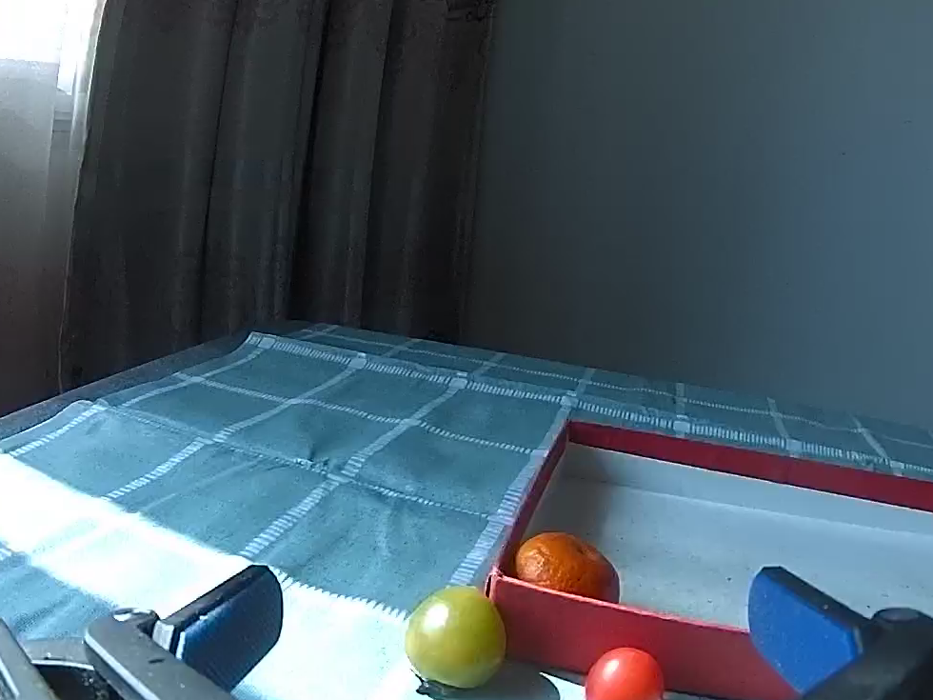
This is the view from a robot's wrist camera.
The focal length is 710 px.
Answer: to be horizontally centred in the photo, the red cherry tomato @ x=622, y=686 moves left.
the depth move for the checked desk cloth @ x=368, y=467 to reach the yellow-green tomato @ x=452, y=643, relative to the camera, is closer
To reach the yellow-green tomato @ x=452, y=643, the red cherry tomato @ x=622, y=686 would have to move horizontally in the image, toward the left.
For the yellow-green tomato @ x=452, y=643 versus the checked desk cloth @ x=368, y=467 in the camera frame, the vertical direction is down.
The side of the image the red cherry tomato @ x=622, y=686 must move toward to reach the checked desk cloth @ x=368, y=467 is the left.
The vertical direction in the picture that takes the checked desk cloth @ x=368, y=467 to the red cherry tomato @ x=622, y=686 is down.
